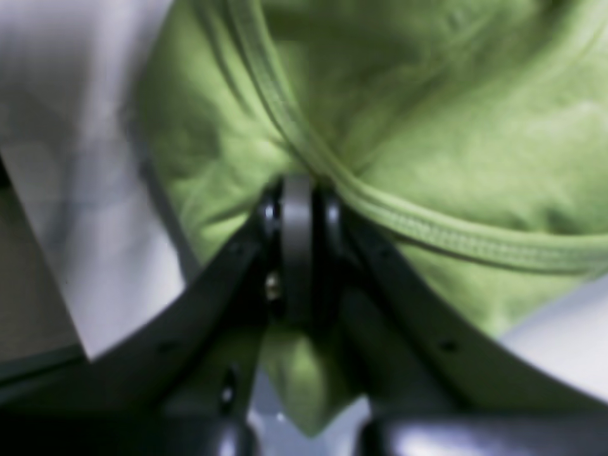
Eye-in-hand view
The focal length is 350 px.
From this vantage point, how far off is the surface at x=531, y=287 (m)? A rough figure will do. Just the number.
0.11
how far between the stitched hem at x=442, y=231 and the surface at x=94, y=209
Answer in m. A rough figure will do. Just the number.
0.15
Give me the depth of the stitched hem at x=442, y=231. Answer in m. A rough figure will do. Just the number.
0.12
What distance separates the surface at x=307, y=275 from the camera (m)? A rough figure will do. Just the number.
0.10
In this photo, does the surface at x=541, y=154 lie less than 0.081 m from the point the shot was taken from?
No
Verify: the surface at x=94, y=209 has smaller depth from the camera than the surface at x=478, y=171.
No
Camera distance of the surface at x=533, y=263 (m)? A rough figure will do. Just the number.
0.11
